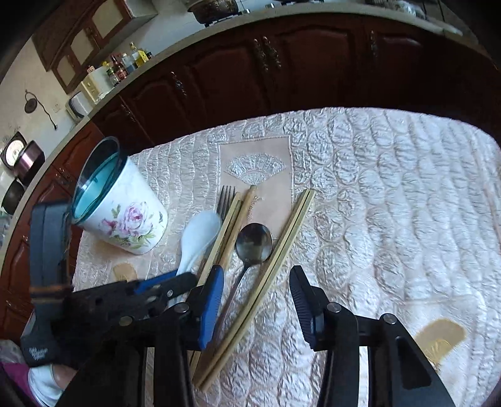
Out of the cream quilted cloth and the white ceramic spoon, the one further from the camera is the white ceramic spoon.
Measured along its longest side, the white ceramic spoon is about 7.5cm.
